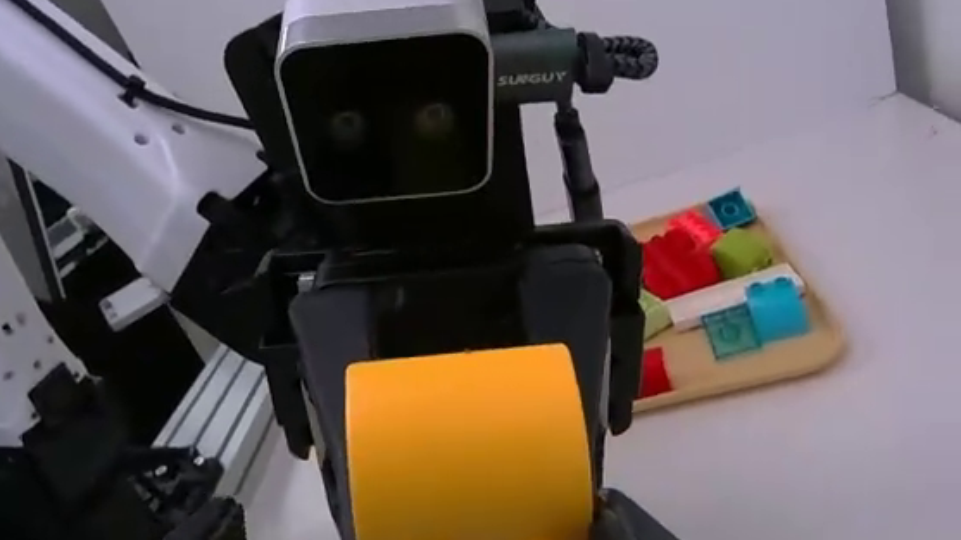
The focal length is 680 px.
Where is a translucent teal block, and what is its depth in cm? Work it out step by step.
Position in the image: (778, 309)
Opposite edges: (768, 280), (786, 339)
Size in pixels = √((786 - 768)² + (339 - 280)²) = 62 px
Real size ≈ 4.4 cm
Depth = focal length · real size / size in pixels = 680 · 4.4 / 62 = 48.3 cm
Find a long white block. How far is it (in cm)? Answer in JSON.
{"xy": [728, 297], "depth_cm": 51.4}
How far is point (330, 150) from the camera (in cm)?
14.2
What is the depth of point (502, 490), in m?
0.09
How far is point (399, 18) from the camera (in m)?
0.13
